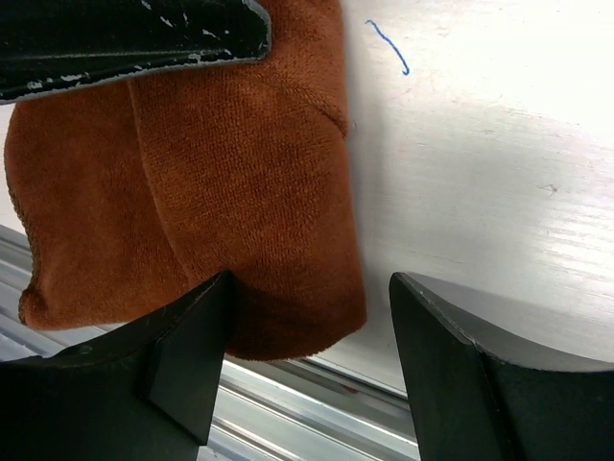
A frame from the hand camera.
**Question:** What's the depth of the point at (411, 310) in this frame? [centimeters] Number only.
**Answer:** 12.1

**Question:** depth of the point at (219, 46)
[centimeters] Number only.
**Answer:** 9.8

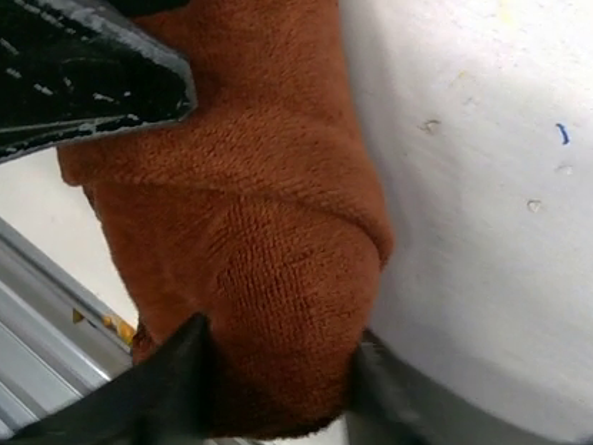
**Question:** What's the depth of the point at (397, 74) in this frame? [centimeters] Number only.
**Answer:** 15.0

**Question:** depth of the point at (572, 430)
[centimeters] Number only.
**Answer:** 14.0

